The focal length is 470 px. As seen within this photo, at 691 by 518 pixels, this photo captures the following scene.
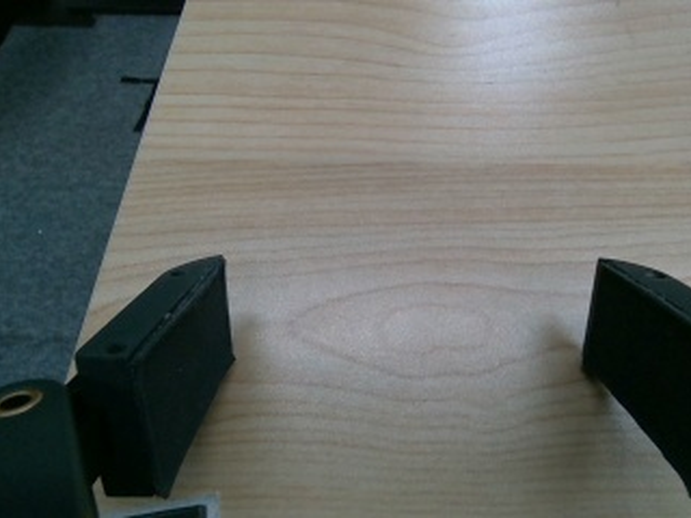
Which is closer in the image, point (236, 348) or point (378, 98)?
point (236, 348)

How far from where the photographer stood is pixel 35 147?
1010 mm

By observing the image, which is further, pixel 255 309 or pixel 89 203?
pixel 89 203

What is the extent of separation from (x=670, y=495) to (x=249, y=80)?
0.151 m

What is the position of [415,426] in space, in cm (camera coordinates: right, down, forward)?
(1.5, 3.5, 9.8)

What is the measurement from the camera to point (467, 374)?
0.103 m

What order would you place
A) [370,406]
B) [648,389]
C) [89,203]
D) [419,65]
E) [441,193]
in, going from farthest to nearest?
[89,203] → [419,65] → [441,193] → [370,406] → [648,389]

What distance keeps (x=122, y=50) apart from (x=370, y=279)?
1267 millimetres

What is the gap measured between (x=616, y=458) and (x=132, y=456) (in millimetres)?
91

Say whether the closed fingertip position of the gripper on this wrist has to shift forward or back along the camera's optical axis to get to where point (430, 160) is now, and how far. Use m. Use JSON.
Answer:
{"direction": "forward", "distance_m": 0.018}

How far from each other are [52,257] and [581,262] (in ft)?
3.213

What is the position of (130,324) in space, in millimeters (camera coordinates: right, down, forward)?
(-32, 10, 70)

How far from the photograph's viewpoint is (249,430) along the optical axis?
0.100 m

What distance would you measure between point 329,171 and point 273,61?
0.048 metres

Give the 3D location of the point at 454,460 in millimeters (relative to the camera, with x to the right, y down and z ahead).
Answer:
(22, 41, 95)

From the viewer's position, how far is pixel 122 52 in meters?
1.138

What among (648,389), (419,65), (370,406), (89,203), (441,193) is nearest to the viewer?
(648,389)

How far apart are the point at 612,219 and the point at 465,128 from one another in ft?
0.155

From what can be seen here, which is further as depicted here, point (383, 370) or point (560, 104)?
point (560, 104)

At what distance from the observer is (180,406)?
0.074 m

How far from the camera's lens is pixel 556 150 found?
0.130 m

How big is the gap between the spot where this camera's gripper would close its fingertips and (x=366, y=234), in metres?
0.018

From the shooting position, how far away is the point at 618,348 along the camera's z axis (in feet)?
0.262

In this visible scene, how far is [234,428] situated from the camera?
100 millimetres

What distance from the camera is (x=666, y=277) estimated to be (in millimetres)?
78

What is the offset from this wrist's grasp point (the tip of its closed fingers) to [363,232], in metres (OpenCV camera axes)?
(-0.011, -0.013, 0.009)

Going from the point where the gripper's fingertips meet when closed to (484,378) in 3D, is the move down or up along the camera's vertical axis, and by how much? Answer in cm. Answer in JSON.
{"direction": "down", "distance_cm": 2.0}
